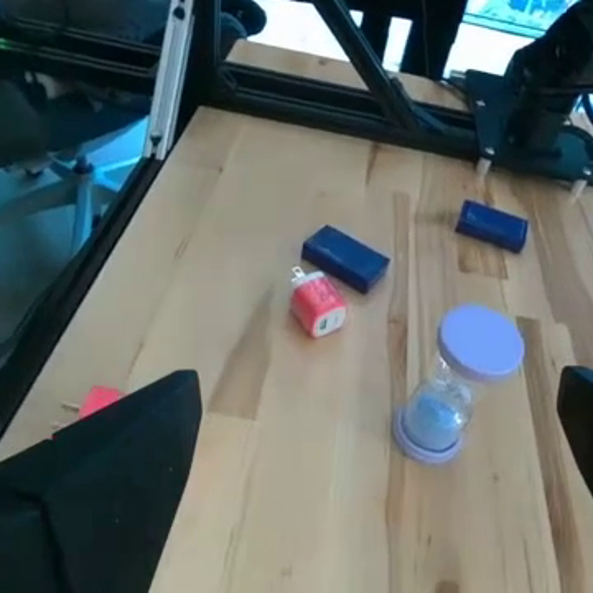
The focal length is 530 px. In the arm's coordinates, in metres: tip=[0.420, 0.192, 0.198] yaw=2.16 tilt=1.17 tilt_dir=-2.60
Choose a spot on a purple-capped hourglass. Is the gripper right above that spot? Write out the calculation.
Purple-capped hourglass: pixel (463, 379)
Going straight down, the gripper lands: below the image
Gap right in the image ≈ 0.065 m
Gap up in the image ≈ 0.099 m
Image right, in the arm's axes = (cos(yaw), sin(yaw)) = (cos(2.16), sin(2.16)) = (-0.556, 0.831)
Image up, in the arm's axes = (-sin(yaw), cos(yaw)) = (-0.831, -0.556)
Move = gap right * image right + gap up * image up = 0.065 * (-0.556, 0.831) + 0.099 * (-0.831, -0.556) = (-0.118, -0.001) m
New position = tip + move = (0.420, 0.192) + (-0.118, -0.001) = (0.302, 0.191) m
Length of the move = sqrt((-0.118)^2 + (-0.001)^2) = 0.118 m
Lined up (within 0.02 m)? 0.118 >= 0.02, so no
